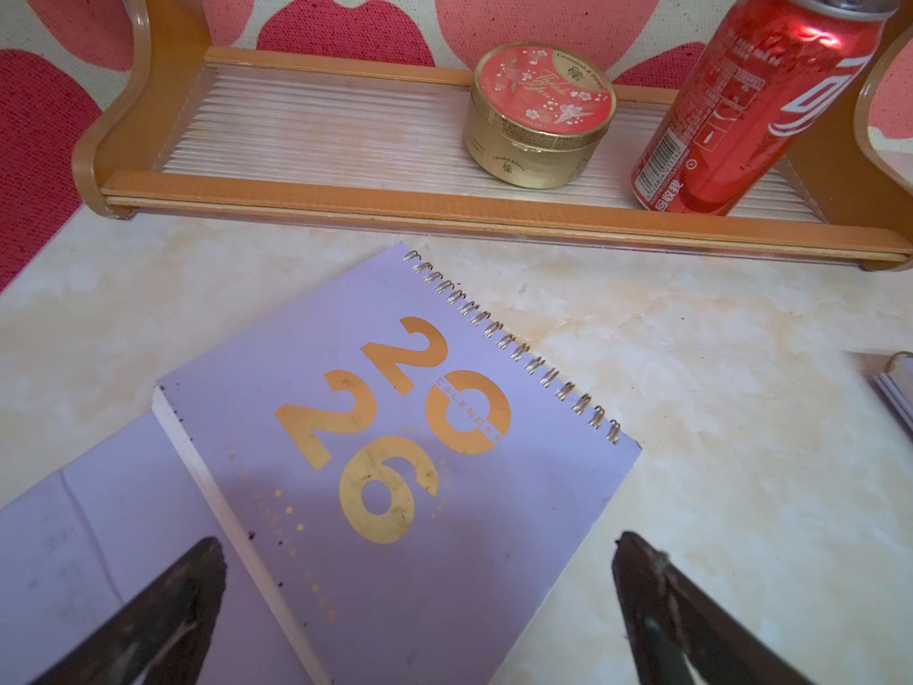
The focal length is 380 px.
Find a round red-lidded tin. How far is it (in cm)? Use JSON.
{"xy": [542, 98], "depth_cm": 25.4}
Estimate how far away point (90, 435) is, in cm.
15.6
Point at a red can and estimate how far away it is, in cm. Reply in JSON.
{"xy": [786, 53], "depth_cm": 17.3}
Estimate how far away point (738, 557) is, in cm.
14.9
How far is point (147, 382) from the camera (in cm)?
17.1
